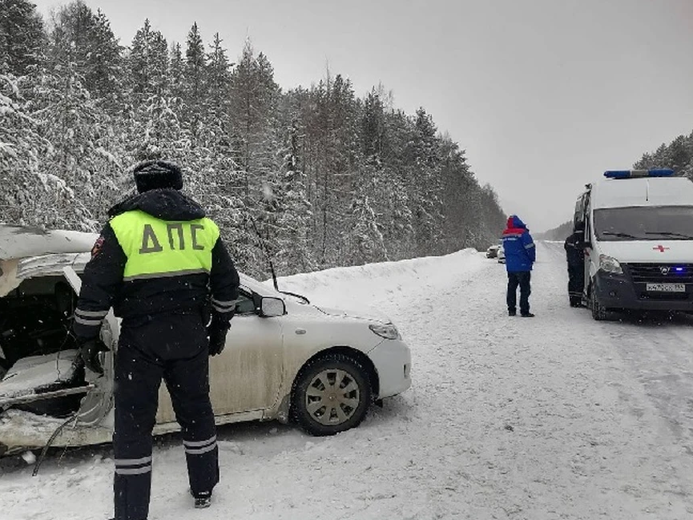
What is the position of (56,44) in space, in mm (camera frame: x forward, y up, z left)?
(25238, 10448, 14061)

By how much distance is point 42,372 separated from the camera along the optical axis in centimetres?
473

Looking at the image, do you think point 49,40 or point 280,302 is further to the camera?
point 49,40

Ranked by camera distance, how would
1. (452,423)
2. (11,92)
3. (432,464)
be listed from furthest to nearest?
(11,92), (452,423), (432,464)

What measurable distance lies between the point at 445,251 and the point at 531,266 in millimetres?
48160

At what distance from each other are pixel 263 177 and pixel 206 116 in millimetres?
4350

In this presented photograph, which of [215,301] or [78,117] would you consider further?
[78,117]

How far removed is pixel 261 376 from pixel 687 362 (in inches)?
213

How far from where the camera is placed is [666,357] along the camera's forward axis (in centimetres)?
679

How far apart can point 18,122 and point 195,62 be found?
20.3 metres

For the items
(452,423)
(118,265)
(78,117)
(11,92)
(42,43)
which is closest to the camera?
(118,265)

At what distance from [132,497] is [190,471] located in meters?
0.41

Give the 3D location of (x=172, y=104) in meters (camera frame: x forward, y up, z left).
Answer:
(19.88, 5.92, 6.63)

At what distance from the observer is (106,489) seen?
365 cm

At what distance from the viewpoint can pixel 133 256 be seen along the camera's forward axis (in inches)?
121

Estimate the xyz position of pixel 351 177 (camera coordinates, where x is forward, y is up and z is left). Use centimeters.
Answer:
(3819, 603, -34)

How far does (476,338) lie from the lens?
8.39m

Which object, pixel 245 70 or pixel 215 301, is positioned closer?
pixel 215 301

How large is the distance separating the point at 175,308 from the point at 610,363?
18.6 ft

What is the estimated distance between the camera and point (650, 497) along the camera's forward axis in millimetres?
3404

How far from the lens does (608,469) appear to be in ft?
12.5

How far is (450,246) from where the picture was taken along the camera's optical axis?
198ft

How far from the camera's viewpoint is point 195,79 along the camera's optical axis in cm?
2975
